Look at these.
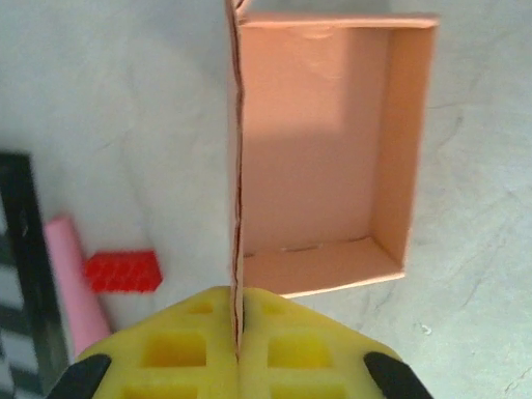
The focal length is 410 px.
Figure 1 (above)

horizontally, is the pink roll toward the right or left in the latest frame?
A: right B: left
B

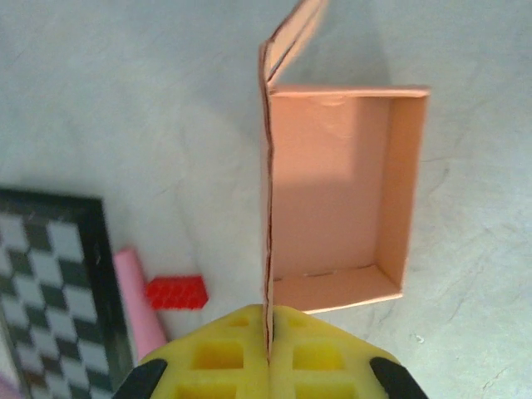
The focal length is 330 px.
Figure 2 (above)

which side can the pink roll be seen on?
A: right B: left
B

